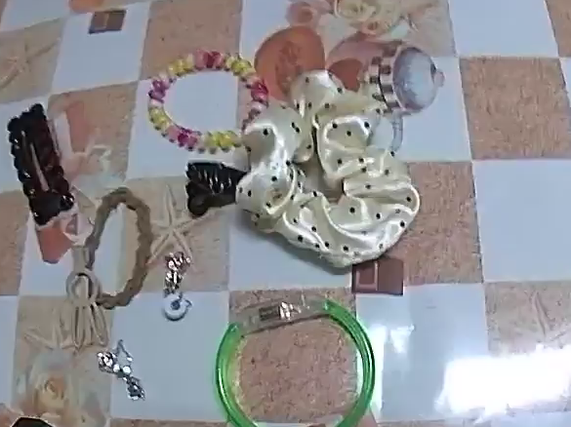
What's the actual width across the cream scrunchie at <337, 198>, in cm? 9.0 centimeters, roughly.
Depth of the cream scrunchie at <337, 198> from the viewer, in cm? The camera is 29.5 centimeters from the cream scrunchie at <337, 198>.
